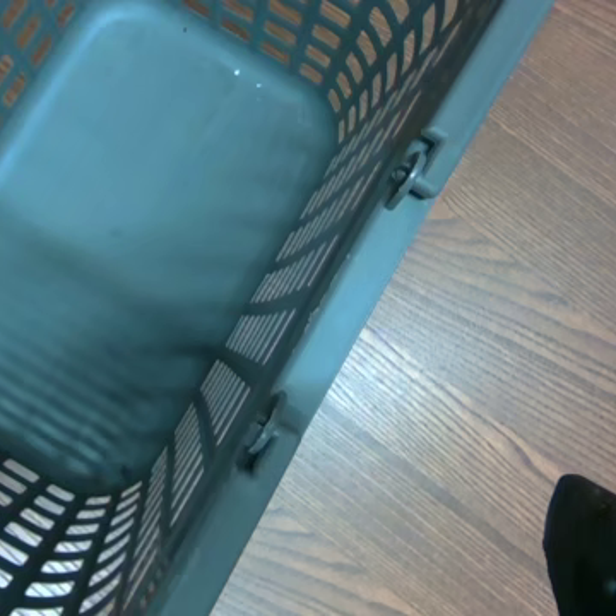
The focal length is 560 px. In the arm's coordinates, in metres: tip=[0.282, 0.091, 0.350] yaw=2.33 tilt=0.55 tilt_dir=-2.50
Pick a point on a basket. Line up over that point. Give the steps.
Basket: at (62, 207)
Where the gripper would land: (223, 428)
Offset right in the picture ≈ -0.123 m
Offset up in the picture ≈ 0.143 m
Picture right, in the arm's axes = (cos(yaw), sin(yaw)) = (cos(2.33), sin(2.33)) = (-0.688, 0.725)
Picture up, in the arm's axes = (-sin(yaw), cos(yaw)) = (-0.725, -0.688)
Move = offset right × picture right + offset up × picture up = -0.123 × (-0.688, 0.725) + 0.143 × (-0.725, -0.688) = (-0.019, -0.188) m
Target = tip + move = (0.282, 0.091) + (-0.019, -0.188) = (0.263, -0.097) m
Length of the move = √((-0.019)² + (-0.188)²) = 0.189 m
Lined up before moving (within 0.02 m)? 0.189 ≥ 0.02, so no
